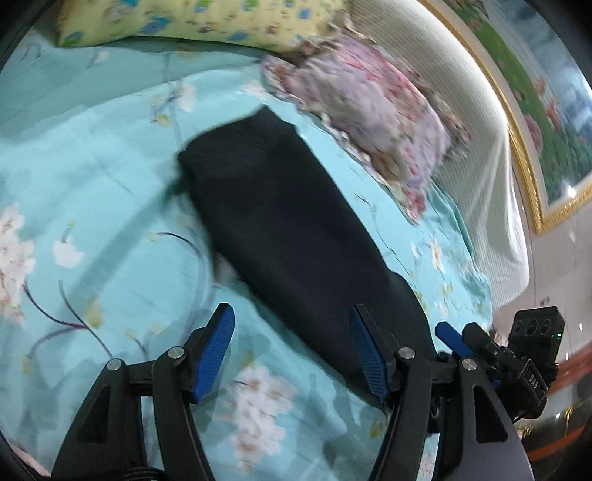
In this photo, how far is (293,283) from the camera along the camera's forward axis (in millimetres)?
155

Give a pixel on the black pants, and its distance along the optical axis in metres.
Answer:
(292, 229), 0.171 metres

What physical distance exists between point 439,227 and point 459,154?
21.4 cm

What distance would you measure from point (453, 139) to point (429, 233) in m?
0.26

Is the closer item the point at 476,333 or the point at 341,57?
the point at 476,333

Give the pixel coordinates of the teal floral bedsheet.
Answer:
(92, 241)

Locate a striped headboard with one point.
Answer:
[477, 155]

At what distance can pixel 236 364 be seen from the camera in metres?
0.13

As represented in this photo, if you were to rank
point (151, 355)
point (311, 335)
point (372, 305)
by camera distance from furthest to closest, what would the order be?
1. point (372, 305)
2. point (311, 335)
3. point (151, 355)

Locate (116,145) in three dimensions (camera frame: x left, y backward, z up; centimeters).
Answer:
(12.8, -11.8, 7.6)

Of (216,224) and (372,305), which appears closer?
(216,224)

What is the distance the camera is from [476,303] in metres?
0.63

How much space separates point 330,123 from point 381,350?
0.39m

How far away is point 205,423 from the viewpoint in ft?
0.32

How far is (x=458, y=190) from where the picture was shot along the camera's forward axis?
498mm

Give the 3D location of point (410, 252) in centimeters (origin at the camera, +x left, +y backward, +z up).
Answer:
(-22.6, -39.0, -0.8)

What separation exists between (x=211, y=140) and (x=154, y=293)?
0.342ft

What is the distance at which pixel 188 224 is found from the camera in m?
0.15

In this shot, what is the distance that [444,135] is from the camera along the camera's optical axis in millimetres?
381

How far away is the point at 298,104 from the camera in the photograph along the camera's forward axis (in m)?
0.31
